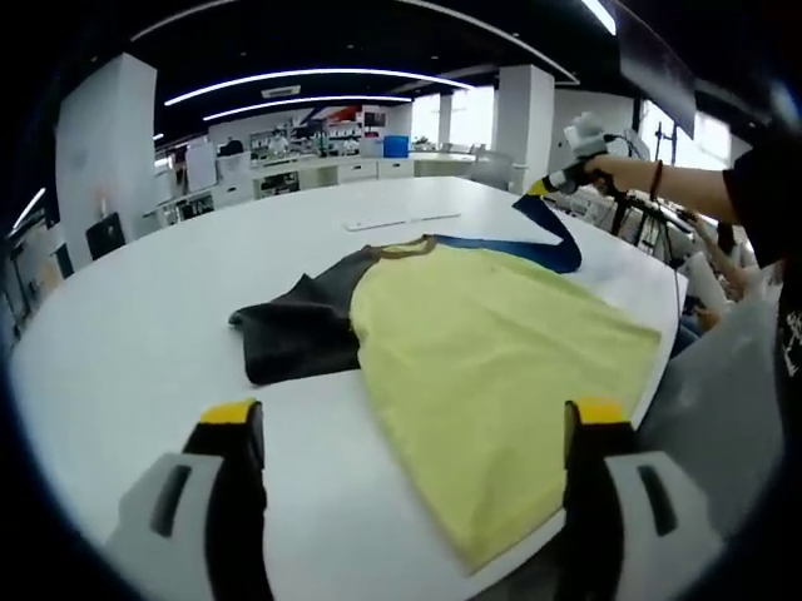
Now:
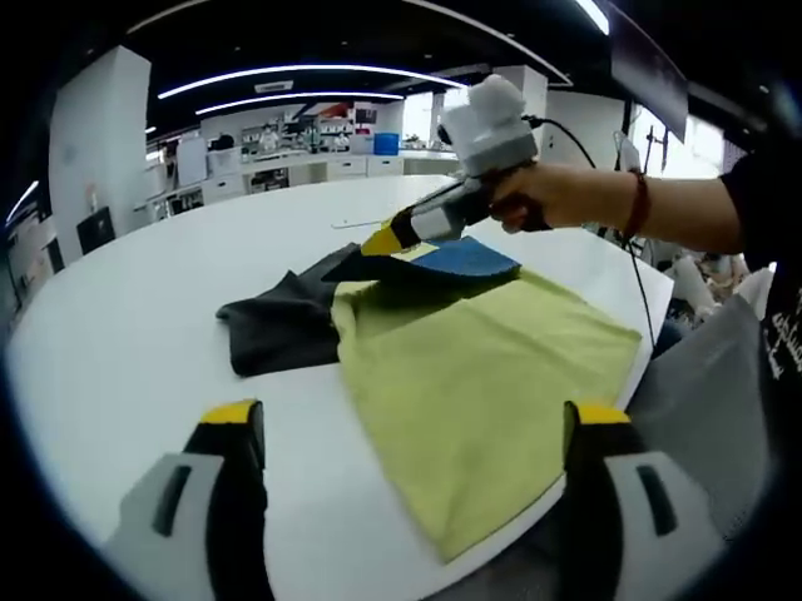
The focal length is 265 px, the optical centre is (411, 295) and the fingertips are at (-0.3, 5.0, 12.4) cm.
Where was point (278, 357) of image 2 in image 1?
[296, 364]
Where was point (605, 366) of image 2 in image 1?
[626, 366]
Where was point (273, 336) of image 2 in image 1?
[290, 342]
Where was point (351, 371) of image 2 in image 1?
[372, 377]
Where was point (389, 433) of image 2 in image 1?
[410, 439]
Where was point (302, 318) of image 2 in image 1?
[320, 324]
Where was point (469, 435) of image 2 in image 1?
[493, 438]
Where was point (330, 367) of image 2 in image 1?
[350, 374]
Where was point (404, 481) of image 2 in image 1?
[425, 486]
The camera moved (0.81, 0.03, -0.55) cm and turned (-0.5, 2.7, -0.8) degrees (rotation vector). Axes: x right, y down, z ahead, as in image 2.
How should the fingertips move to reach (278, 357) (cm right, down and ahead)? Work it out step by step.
Match in image 1: (296, 364)
Lens distortion: too large to triangulate
Depth ≈ 24.0 cm
Right of the camera ≈ -13.5 cm
Down from the camera ≈ 6.3 cm
From the fingertips = (right, down, depth) − fingertips = (-13.5, 6.3, 24.0) − (-0.3, 5.0, 12.4) = (-13.2, 1.3, 11.6) cm
If I closed now, would that point be between the fingertips? no
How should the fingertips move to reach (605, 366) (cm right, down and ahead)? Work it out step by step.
Match in image 1: (626, 366)
Lens distortion: too large to triangulate
Depth ≈ 24.5 cm
Right of the camera ≈ 23.3 cm
Down from the camera ≈ 8.4 cm
From the fingertips = (right, down, depth) − fingertips = (23.3, 8.4, 24.5) − (-0.3, 5.0, 12.4) = (23.6, 3.4, 12.1) cm
If I closed now, would that point be between the fingertips? no
